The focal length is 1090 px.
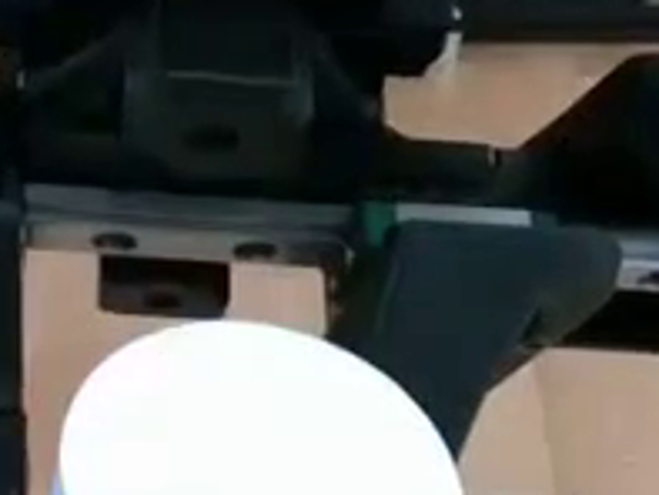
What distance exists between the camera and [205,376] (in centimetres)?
9.8

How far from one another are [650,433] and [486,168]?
25.0 cm

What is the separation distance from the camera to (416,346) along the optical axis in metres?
0.14

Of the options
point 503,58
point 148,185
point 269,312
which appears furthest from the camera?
point 503,58

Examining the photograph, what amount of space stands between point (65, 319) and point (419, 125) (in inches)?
7.82

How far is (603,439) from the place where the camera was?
385mm

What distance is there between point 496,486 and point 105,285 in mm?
226

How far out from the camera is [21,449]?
0.409 ft

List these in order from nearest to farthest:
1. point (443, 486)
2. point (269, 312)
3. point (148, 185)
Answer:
point (443, 486) → point (148, 185) → point (269, 312)

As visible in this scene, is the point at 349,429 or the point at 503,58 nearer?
the point at 349,429

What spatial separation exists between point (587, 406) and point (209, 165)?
278mm

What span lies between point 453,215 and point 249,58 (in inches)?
1.29

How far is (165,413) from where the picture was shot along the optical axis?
3.70 inches

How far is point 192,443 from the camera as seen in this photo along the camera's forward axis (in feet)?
0.30

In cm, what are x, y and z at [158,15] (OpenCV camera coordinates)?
(-2.2, -2.9, 13.8)

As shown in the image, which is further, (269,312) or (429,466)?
(269,312)

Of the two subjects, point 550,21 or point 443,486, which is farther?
point 550,21

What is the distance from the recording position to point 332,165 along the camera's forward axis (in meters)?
0.16

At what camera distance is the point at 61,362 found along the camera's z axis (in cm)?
39.6

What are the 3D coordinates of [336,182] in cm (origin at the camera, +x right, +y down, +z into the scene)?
(0.0, -0.9, 15.8)

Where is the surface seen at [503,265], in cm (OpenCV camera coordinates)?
(2.1, 0.3, 14.4)

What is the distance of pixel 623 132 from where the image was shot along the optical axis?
0.509ft

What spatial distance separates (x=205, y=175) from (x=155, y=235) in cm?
1.2
